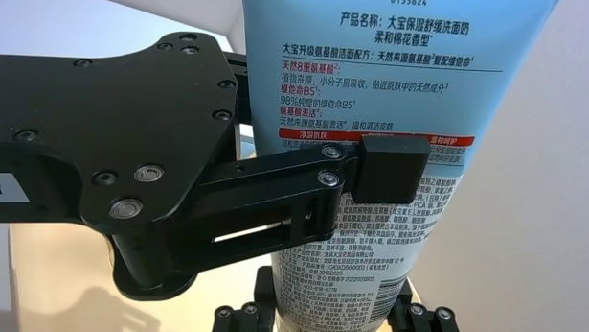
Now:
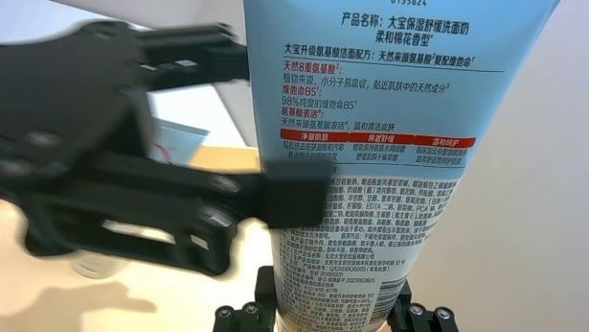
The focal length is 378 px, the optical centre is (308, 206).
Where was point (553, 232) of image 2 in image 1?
out of view
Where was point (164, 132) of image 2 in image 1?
hidden
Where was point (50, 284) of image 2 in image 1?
[93, 284]
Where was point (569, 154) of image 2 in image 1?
out of view
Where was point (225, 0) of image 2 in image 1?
hidden
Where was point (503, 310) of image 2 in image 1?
out of view
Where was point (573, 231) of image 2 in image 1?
out of view
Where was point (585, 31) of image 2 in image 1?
out of view
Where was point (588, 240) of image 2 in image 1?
out of view
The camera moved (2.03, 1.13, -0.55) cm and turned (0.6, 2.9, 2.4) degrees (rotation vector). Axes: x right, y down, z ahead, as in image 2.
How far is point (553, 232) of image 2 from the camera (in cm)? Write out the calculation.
In image 1: out of view, so can't triangulate
Depth by eye ~ 30.3 cm
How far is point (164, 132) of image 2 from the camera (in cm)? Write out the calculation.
In image 1: hidden, so can't triangulate
Depth by eye ~ 24.8 cm
